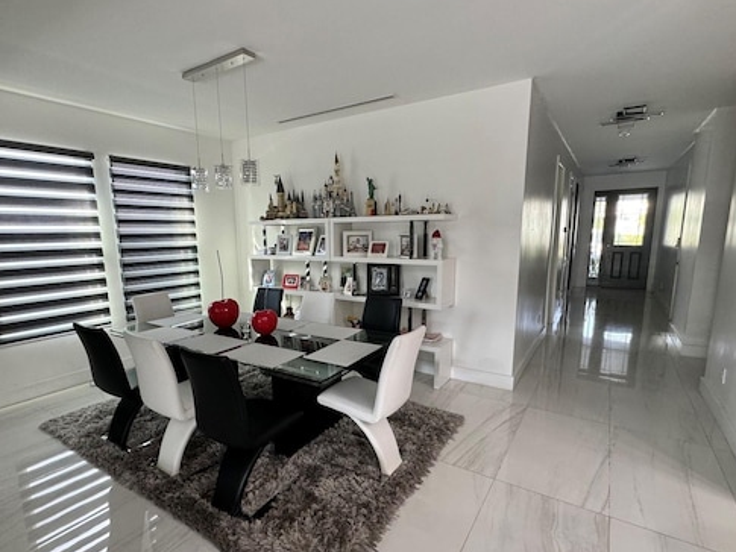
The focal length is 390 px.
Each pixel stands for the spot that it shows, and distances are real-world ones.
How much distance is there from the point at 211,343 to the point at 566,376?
329 cm

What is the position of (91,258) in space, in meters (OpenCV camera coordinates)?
(-2.73, -0.16, 3.62)

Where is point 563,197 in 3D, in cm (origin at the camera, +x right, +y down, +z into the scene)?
(270, -106, 568)

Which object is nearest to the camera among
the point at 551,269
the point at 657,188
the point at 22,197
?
the point at 22,197

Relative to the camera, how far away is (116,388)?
2.43 metres

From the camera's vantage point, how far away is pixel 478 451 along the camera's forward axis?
2.52 m

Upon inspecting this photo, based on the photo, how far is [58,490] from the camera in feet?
6.64

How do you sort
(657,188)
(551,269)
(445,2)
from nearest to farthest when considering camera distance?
(445,2)
(551,269)
(657,188)

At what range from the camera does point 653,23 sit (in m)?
2.44

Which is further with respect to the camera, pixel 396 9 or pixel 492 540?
pixel 396 9

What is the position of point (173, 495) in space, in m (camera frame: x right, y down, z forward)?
(-1.07, 1.21, 1.97)

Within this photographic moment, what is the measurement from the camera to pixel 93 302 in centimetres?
363

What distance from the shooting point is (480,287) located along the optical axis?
3608mm

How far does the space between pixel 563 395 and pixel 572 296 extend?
550cm

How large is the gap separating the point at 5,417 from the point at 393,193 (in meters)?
3.89

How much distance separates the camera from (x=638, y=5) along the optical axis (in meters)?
2.25

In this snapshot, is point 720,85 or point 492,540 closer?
point 492,540

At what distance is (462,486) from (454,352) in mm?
1691

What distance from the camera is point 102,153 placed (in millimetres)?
3706

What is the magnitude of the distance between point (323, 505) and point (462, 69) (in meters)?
3.05

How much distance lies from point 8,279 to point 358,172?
3.33 metres

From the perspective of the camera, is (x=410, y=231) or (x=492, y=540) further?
(x=410, y=231)

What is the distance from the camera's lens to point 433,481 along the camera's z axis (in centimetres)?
219
